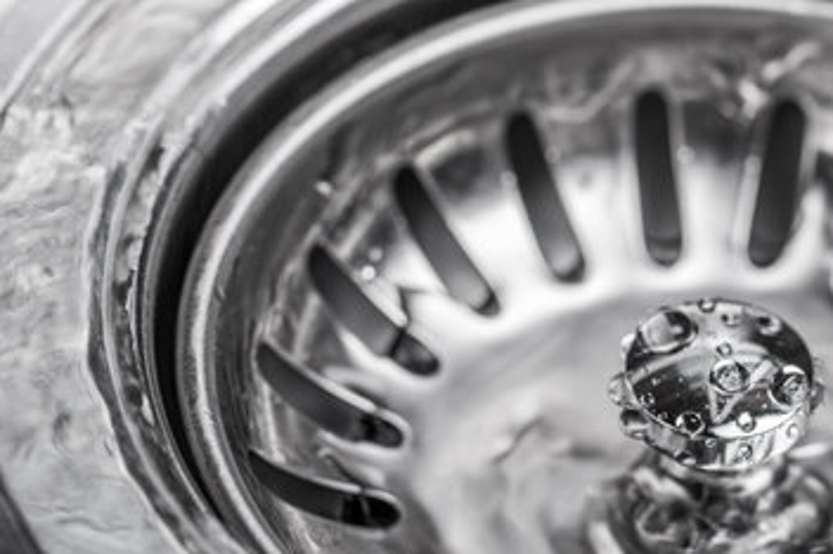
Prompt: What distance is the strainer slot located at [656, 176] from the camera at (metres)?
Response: 0.294 metres

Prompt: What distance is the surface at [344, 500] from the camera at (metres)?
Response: 0.269 metres

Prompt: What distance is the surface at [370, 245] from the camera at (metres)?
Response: 0.284 metres

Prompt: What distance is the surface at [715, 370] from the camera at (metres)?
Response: 0.264 metres

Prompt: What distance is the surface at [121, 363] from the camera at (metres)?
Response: 0.249 metres

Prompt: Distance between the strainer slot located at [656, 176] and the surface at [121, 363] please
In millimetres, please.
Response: 61 millimetres

